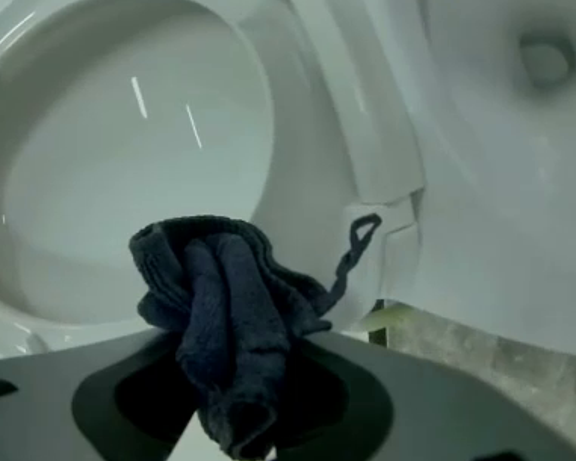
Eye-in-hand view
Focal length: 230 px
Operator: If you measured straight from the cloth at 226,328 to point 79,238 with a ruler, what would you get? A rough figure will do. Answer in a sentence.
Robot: distance from the cloth at 226,328 to point 79,238 is roughly 15 cm
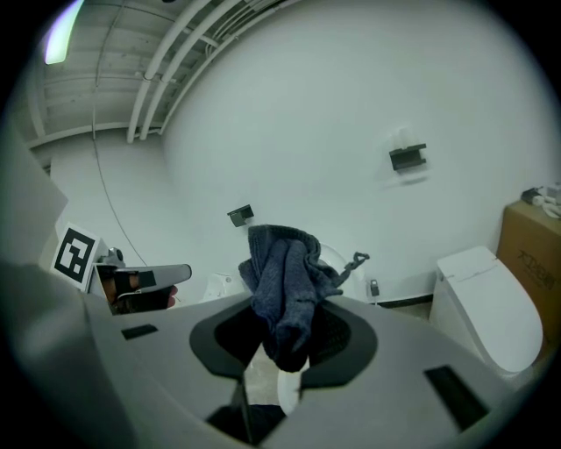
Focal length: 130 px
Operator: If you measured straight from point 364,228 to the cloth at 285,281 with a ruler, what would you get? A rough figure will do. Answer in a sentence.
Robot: distance from point 364,228 to the cloth at 285,281 is roughly 79 cm
